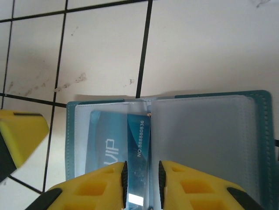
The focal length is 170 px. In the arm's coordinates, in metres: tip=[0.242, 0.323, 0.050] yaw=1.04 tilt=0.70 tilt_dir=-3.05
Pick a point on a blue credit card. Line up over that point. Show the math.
Blue credit card: at (105, 136)
Going straight down, the gripper lands at: (166, 156)
Gap right in the image ≈ -0.047 m
Gap up in the image ≈ 0.015 m
Image right, in the arm's axes = (cos(yaw), sin(yaw)) = (cos(1.04), sin(1.04)) = (0.506, 0.862)
Image up, in the arm's axes = (-sin(yaw), cos(yaw)) = (-0.862, 0.506)
Move = gap right × image right + gap up × image up = -0.047 × (0.506, 0.862) + 0.015 × (-0.862, 0.506) = (-0.037, -0.033) m
New position = tip + move = (0.242, 0.323) + (-0.037, -0.033) = (0.205, 0.290) m
Distance to move = √((-0.037)² + (-0.033)²) = 0.050 m
Lined up before moving (within 0.02 m)? 0.050 ≥ 0.02, so no
